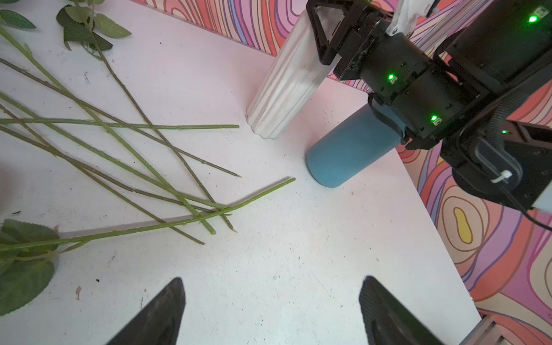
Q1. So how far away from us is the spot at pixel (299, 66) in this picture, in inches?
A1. It's roughly 12.0 in from the lens.

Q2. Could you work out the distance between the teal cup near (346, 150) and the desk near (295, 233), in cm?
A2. roughly 16.3 cm

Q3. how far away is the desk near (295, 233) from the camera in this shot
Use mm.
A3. Somewhere near 362 mm.

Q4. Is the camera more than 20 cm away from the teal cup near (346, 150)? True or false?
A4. true

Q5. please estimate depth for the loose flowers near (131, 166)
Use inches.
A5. Around 10.7 in.

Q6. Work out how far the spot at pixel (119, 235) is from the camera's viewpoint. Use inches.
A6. Depth: 9.3 in.

